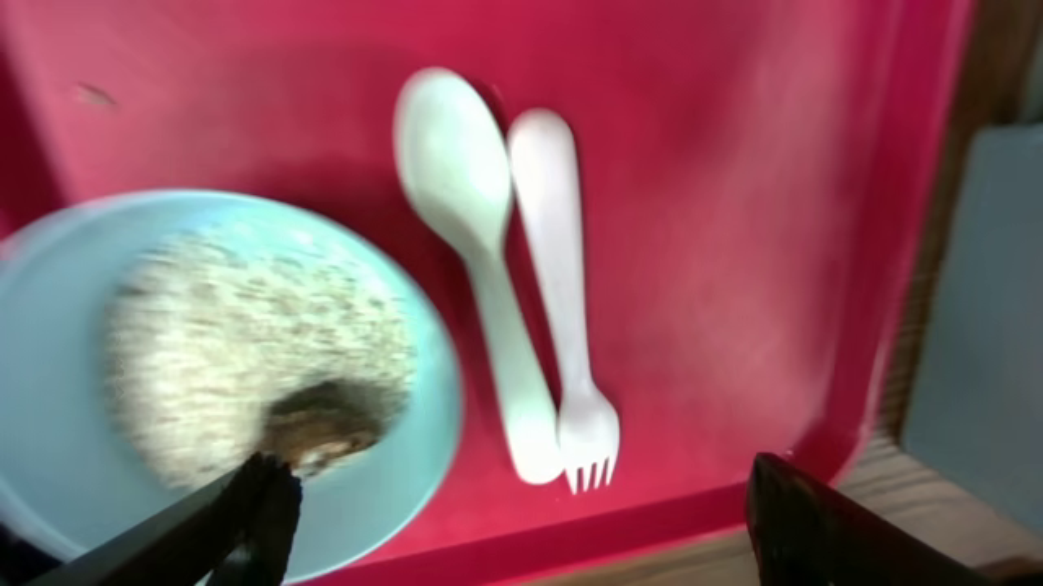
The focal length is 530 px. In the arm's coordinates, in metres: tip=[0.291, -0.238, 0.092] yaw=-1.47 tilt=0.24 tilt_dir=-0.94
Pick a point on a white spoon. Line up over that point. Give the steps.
White spoon: pixel (450, 153)
Going straight down, the gripper lands at: (463, 300)
Offset right in the picture ≈ -0.004 m
Offset up in the picture ≈ 0.051 m
Picture right, in the arm's axes = (cos(yaw), sin(yaw)) = (cos(-1.47), sin(-1.47)) = (0.101, -0.995)
Picture up, in the arm's axes = (-sin(yaw), cos(yaw)) = (0.995, 0.101)
Move = offset right * picture right + offset up * picture up = -0.004 * (0.101, -0.995) + 0.051 * (0.995, 0.101) = (0.050, 0.009) m
Goal = tip + move = (0.291, -0.238) + (0.050, 0.009) = (0.341, -0.229) m
Length of the move = sqrt(0.050^2 + 0.009^2) = 0.051 m
Lined up before the move (within 0.02 m)? 0.051 >= 0.02, so no
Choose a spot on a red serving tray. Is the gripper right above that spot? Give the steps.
Red serving tray: pixel (752, 111)
Going straight down, the gripper lands at: (463, 300)
Offset right in the picture ≈ 0.101 m
Offset up in the picture ≈ 0.064 m
Picture right, in the arm's axes = (cos(yaw), sin(yaw)) = (cos(-1.47), sin(-1.47)) = (0.101, -0.995)
Picture up, in the arm's axes = (-sin(yaw), cos(yaw)) = (0.995, 0.101)
Move = offset right * picture right + offset up * picture up = 0.101 * (0.101, -0.995) + 0.064 * (0.995, 0.101) = (0.074, -0.094) m
Goal = tip + move = (0.291, -0.238) + (0.074, -0.094) = (0.365, -0.332) m
Length of the move = sqrt(0.074^2 + (-0.094)^2) = 0.120 m
Lined up (within 0.02 m)? 0.120 >= 0.02, so no
